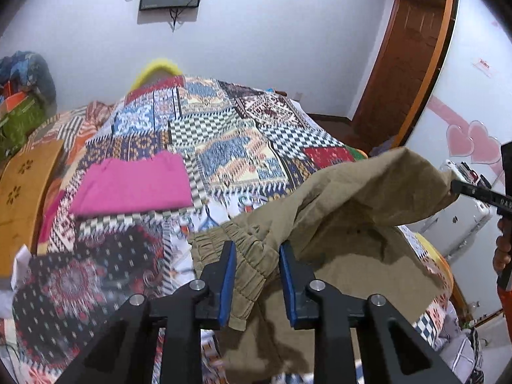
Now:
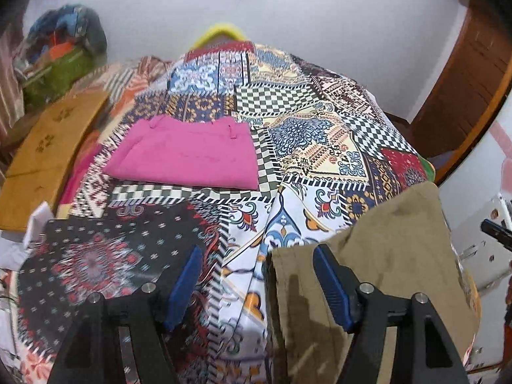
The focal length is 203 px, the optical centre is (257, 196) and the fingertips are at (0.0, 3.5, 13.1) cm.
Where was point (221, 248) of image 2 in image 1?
[166, 255]
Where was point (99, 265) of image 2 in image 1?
[77, 282]
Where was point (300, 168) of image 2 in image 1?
[222, 182]
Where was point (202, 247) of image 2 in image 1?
[152, 256]
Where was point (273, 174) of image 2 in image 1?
[204, 191]
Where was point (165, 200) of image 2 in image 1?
[121, 227]
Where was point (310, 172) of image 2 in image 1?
[232, 183]
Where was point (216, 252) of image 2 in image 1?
[163, 259]
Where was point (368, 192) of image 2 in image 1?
[289, 189]
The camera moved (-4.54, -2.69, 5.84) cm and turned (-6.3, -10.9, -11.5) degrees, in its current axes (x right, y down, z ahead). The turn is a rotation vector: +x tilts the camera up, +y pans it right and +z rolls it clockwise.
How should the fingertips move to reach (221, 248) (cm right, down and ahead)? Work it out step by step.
In image 1: (166, 255)
Lens distortion: too large to triangulate
Estimated depth ≈ 21.7 cm
Right of the camera ≈ -4.1 cm
Down from the camera ≈ 5.8 cm
From the fingertips = (right, down, depth) - fingertips = (-4.1, 5.8, 21.7) - (0.0, 3.5, 13.1) = (-4.1, 2.3, 8.6) cm
If I closed now, would that point be between the fingertips? no
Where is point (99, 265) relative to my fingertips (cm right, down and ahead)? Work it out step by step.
In image 1: (77, 282)
Lens distortion: significant, but it mostly cancels in the depth
With the camera's turn undone = (77, 282) rotated by (6.3, 10.9, 11.5) degrees = (131, 220)
Disparity in y = 220 - 265 = -45 px
Pixels from centre = 220 - 196 = 24 px
Depth = (focal length × move down - pixels from centre × move ahead) / disparity = (203 × (-2.69) - 24 × 5.84) / (-45) = (-546.07 - 140.16) / (-45) = -686.23 / (-45) = 15.2 cm
Right of the camera ≈ -16.3 cm
Down from the camera ≈ 7.1 cm
From the fingertips = (right, down, depth) - fingertips = (-16.3, 7.1, 15.2) - (0.0, 3.5, 13.1) = (-16.3, 3.6, 2.1) cm
If I closed now, would that point be between the fingertips? no
